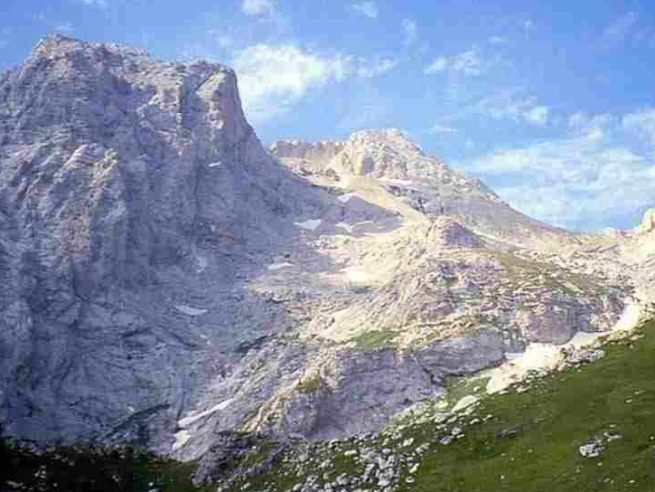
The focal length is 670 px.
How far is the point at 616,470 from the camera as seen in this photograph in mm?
64418

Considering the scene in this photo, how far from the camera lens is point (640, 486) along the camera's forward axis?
58.0m

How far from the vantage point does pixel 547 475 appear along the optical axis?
72201mm

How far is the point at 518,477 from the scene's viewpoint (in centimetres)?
7483

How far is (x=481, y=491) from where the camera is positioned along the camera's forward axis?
246ft

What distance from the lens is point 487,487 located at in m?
75.9

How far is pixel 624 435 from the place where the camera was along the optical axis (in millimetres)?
74203

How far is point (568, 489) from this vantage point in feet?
213
